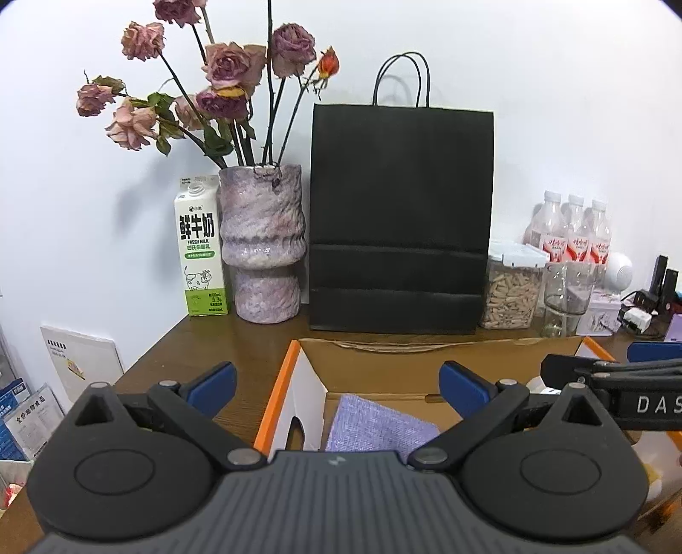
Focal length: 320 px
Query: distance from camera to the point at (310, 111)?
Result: ~474 mm
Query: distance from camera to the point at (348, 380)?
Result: ~312 mm
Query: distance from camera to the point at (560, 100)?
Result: ~409 mm
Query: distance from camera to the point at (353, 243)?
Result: ~436 mm
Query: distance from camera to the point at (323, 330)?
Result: ~476 mm
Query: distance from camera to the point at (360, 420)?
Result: ~233 mm
